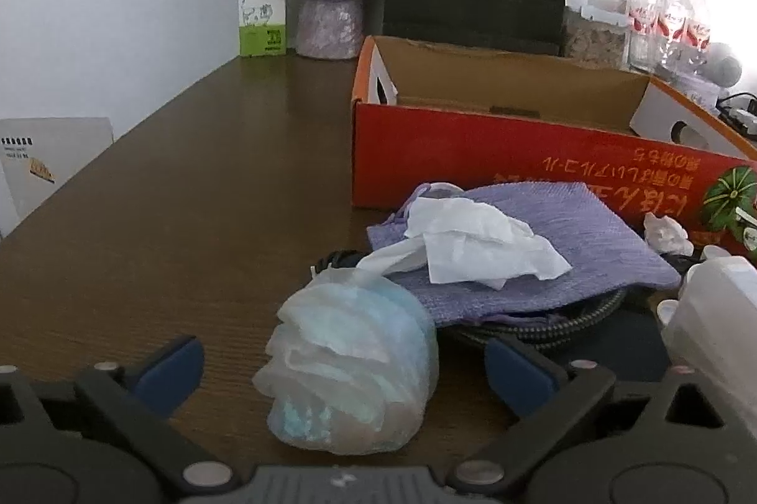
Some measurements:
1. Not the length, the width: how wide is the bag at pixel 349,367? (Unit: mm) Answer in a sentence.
The bag at pixel 349,367 measures 57 millimeters across.
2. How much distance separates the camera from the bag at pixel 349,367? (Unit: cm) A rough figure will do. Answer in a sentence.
Looking through the camera, the bag at pixel 349,367 is about 13 centimeters away.
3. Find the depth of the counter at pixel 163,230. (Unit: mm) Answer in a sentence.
From where the picture was taken, the counter at pixel 163,230 is about 279 millimeters away.
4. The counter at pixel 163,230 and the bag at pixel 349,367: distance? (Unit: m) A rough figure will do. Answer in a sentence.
The distance of the counter at pixel 163,230 from the bag at pixel 349,367 is about 0.19 meters.
